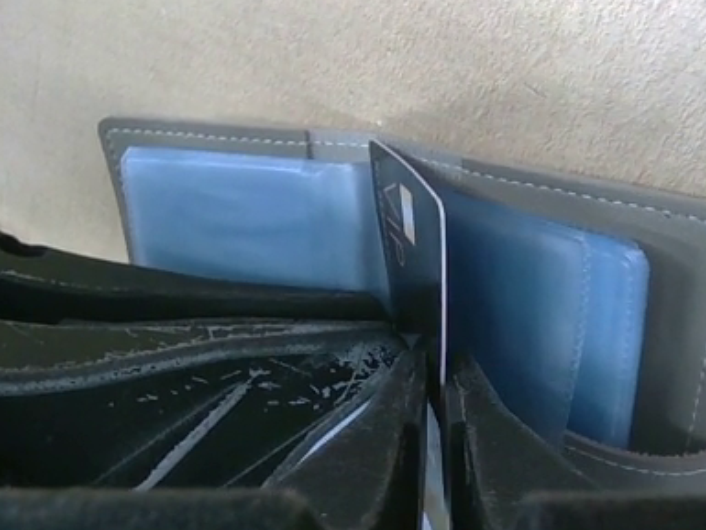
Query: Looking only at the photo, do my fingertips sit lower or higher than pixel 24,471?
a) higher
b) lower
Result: a)
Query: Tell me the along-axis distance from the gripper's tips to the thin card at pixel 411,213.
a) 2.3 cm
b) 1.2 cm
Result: a)
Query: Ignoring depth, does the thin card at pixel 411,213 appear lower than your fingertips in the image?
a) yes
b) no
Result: b)
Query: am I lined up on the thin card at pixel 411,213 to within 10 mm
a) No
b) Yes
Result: a)
